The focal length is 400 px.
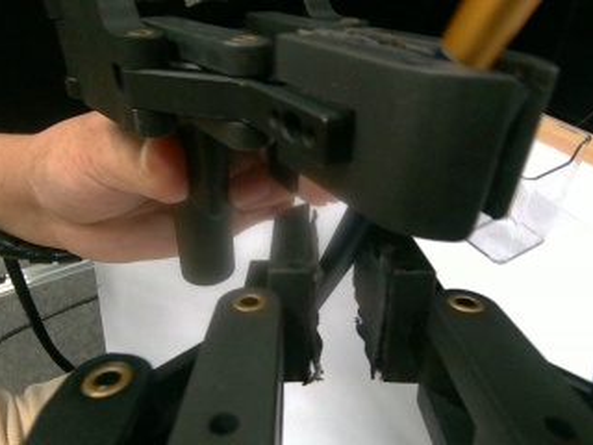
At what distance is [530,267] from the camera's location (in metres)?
0.33

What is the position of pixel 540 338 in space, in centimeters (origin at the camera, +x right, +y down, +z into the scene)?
(17.1, 8.1, 28.1)

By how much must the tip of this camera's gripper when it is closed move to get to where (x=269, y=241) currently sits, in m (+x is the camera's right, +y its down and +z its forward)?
(-0.033, 0.012, 0.263)

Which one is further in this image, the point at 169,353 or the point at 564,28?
the point at 564,28

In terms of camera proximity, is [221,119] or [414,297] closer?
[221,119]

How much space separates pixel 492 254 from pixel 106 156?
1.035 feet

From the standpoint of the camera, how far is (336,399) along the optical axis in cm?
26.0

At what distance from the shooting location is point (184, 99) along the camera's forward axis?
0.06m

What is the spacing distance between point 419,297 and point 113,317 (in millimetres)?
298

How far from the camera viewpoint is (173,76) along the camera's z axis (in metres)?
0.06

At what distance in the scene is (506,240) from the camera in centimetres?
33.7

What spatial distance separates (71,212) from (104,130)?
0.174 ft

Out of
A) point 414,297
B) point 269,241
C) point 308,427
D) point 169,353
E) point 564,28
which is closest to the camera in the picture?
point 414,297

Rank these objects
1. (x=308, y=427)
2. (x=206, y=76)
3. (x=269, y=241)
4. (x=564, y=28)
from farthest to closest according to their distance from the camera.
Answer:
(x=564, y=28), (x=269, y=241), (x=308, y=427), (x=206, y=76)

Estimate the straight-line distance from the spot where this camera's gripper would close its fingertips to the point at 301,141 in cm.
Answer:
6.1

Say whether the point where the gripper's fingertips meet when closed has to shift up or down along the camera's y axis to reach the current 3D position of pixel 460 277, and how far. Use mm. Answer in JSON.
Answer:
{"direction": "down", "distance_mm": 38}

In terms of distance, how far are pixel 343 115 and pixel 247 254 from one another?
32.6cm

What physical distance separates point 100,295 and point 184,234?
8.40 inches

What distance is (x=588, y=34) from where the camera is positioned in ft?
3.93

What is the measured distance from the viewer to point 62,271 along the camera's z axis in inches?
50.83

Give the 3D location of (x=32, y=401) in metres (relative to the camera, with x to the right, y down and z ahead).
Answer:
(-0.217, 0.147, 0.327)

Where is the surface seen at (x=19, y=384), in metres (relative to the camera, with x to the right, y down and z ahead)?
(-0.690, 0.405, 0.993)

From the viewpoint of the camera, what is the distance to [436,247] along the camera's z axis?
355mm

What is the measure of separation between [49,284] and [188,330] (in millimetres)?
1179

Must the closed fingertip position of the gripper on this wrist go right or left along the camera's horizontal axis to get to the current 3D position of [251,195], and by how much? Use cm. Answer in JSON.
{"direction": "left", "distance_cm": 2.6}

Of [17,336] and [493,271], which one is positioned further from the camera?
[17,336]

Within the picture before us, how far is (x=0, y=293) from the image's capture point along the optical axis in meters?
1.23
